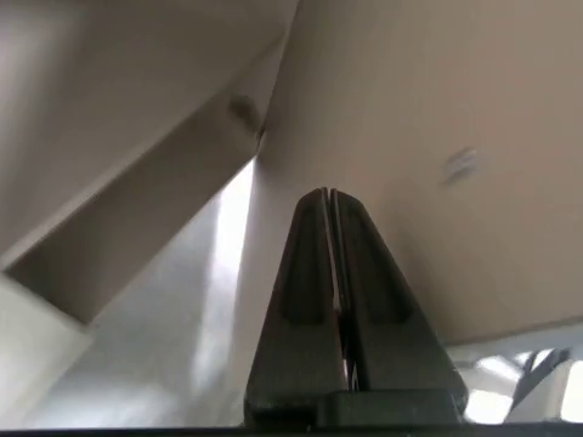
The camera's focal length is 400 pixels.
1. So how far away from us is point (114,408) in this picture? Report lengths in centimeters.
60.3
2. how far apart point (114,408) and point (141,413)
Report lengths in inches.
1.6
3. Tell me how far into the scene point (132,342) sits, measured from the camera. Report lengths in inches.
25.4
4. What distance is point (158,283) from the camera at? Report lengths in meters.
0.692
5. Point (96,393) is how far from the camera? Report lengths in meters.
0.602
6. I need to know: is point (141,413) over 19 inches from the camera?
Yep.
